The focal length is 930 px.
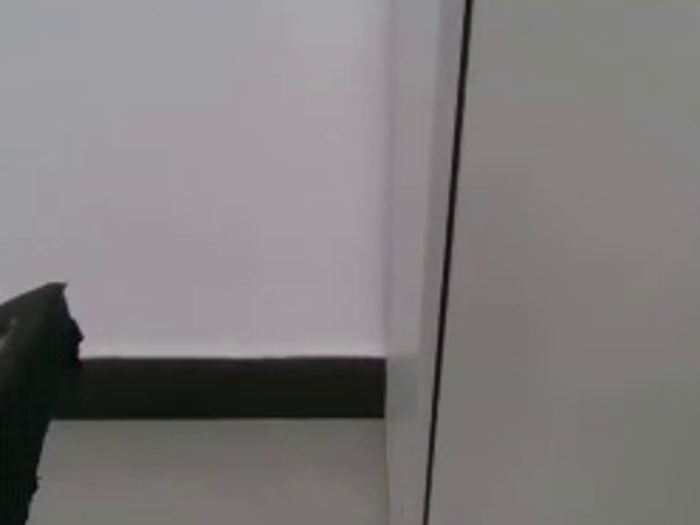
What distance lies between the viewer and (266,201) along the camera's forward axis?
2.059 ft

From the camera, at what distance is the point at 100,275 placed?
655mm

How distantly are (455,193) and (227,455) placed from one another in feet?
1.342

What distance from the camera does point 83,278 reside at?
2.148 ft

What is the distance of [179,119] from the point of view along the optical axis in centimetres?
59.6

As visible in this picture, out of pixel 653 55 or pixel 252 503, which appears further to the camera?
pixel 252 503

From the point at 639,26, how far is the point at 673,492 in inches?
10.36

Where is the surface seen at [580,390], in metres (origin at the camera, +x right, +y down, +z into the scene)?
(0.108, 0.061, 0.428)

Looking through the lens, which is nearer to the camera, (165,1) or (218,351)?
(165,1)

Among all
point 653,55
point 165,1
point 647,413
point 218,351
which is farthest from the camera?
point 218,351

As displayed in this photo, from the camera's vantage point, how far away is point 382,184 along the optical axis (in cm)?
62.2

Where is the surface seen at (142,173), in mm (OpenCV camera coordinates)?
(-139, -58, 615)

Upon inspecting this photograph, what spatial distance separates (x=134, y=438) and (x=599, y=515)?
1.264 feet

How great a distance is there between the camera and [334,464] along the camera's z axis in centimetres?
70.1

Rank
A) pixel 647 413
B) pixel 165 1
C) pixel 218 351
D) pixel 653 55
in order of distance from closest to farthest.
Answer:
pixel 653 55, pixel 647 413, pixel 165 1, pixel 218 351

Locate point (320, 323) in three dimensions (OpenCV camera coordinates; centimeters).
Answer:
(-2.3, 4.6, 68.5)

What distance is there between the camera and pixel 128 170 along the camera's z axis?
614 mm

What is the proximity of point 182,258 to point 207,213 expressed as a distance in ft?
0.137

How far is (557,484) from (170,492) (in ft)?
1.079

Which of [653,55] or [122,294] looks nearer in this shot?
[653,55]

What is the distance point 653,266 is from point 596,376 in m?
0.063

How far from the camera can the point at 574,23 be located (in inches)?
12.79

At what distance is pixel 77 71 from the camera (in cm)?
57.8
